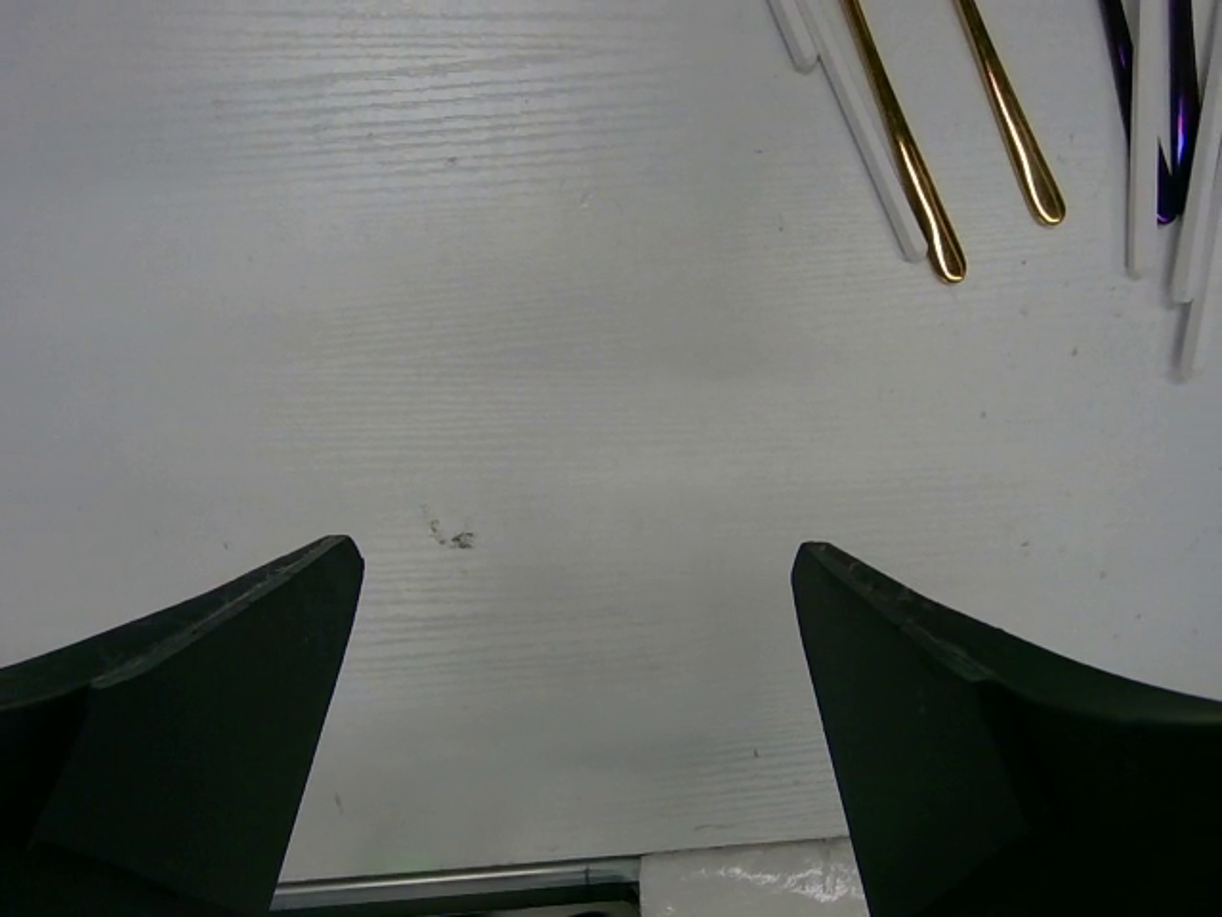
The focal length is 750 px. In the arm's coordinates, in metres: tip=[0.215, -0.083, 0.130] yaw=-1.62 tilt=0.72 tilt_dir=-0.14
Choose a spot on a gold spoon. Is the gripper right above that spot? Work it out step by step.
Gold spoon: at (948, 258)
Where the gripper would land: (561, 463)
Offset right in the image: about 0.135 m
Offset up in the image: about 0.072 m
Image right, in the arm's axes = (cos(yaw), sin(yaw)) = (cos(-1.62), sin(-1.62)) = (-0.049, -0.999)
Image up, in the arm's axes = (-sin(yaw), cos(yaw)) = (0.999, -0.049)
Move = offset right * image right + offset up * image up = 0.135 * (-0.049, -0.999) + 0.072 * (0.999, -0.049) = (0.065, -0.138) m
Goal = tip + move = (0.215, -0.083) + (0.065, -0.138) = (0.280, -0.221) m
Distance to move = sqrt(0.065^2 + (-0.138)^2) = 0.153 m
Lined up (within 0.02 m)? 0.153 >= 0.02, so no
